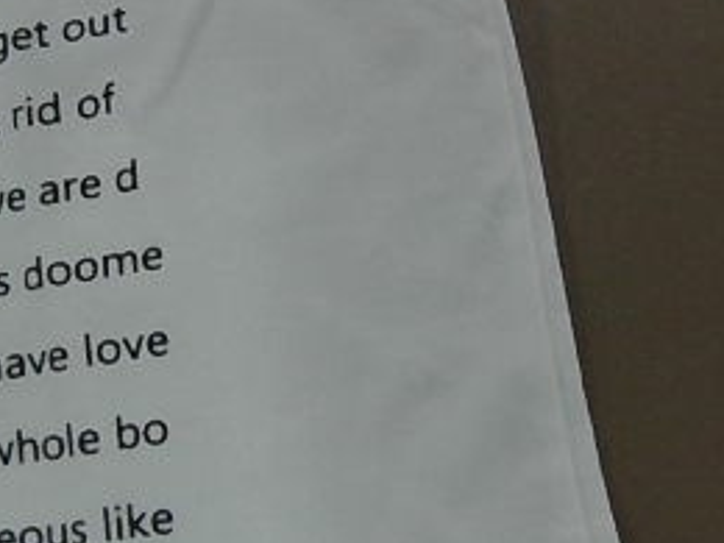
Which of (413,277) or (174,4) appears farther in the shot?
(174,4)

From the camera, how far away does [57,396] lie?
13.33 inches

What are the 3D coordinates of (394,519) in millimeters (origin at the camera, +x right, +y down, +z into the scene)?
(8, 60, 319)

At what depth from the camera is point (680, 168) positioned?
318 mm

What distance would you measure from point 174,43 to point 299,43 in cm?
3.5

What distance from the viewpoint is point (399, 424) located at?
32.1cm

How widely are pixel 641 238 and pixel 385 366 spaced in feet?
0.232

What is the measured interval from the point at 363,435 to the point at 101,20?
0.440 feet

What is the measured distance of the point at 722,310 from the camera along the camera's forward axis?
313mm

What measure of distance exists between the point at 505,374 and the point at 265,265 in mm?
67

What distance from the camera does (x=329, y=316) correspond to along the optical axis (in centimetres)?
32.8

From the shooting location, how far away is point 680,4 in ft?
1.061

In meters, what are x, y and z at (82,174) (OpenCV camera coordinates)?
(-0.076, -0.026, 0.345)

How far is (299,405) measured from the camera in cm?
32.7

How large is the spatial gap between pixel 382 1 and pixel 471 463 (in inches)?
4.75

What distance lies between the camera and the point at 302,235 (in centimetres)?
33.2

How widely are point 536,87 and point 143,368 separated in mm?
125

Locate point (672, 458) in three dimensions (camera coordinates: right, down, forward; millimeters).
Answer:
(74, 44, 311)

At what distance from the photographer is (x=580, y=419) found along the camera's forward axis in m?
0.314
